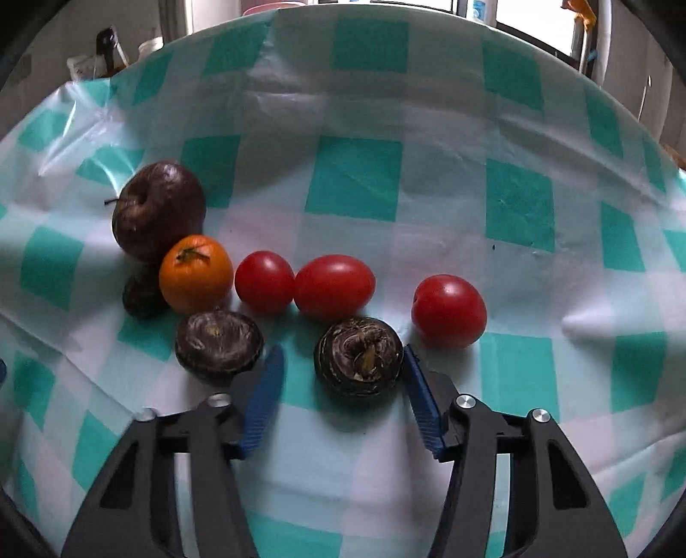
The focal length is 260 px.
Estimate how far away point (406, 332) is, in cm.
13.7
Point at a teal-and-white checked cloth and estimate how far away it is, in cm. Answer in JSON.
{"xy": [413, 142], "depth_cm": 14.7}
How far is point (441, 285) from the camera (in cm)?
11.8
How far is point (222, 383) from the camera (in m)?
0.104
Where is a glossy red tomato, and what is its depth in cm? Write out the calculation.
Pixel: (265, 281)
Edge pixels: (240, 262), (291, 301)
Apparent size = sqrt((291 - 240)^2 + (301 - 262)^2) = 64 px
Physical size: about 3.4 cm
Distance from the camera = focal length * physical size / apparent size = 260 * 3.4 / 64 = 13.8 cm
